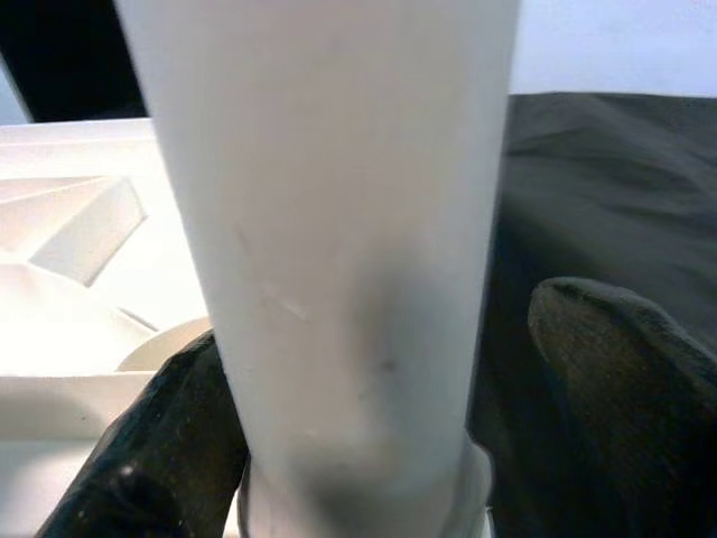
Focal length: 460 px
Query: Tell me how far into the scene the point at (549, 313) sits, measured from the camera.
Result: about 9.0 centimetres
Query: i need the depth for the point at (651, 467)
Result: about 6.5 centimetres
Query: Between the point at (127, 306) and the point at (133, 442), what's closest to the camera?
Result: the point at (133, 442)
